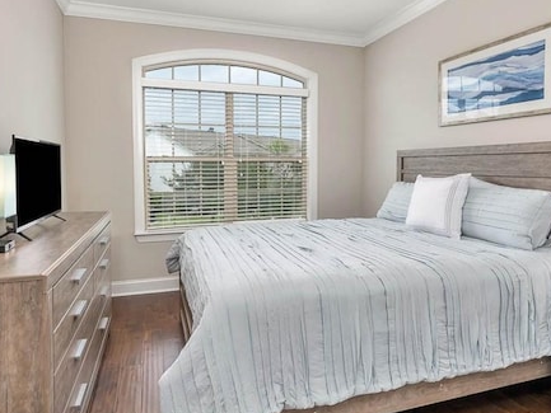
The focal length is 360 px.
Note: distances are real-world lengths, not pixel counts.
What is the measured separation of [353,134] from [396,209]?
1.43m

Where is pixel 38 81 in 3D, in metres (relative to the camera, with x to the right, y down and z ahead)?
(-1.76, -0.93, 2.51)

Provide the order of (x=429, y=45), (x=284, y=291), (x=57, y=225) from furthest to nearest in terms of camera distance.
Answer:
(x=429, y=45) → (x=57, y=225) → (x=284, y=291)

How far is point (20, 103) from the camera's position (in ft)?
7.16

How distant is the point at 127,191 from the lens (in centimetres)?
352

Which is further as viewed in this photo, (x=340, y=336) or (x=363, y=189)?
(x=363, y=189)

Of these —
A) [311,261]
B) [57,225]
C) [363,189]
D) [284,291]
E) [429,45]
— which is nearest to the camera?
[284,291]

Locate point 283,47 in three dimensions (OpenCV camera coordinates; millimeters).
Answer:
(75, -1785, 3926)

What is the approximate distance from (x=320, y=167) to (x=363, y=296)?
2.76 m

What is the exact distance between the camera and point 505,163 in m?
2.67

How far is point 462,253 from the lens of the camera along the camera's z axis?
2.04 m

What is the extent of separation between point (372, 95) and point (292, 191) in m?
1.45

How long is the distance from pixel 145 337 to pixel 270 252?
1374 mm

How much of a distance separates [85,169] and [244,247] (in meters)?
2.14

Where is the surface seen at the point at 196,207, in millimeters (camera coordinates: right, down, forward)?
(-864, 5, 3845)

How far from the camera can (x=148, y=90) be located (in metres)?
3.53

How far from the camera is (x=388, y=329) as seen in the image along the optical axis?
1.65 meters

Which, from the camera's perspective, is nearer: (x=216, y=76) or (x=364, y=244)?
(x=364, y=244)

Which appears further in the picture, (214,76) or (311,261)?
(214,76)

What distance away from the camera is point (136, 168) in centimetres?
353

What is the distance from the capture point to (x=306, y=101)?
4167 millimetres

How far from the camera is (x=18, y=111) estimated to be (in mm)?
2143

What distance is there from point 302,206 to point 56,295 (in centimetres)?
321
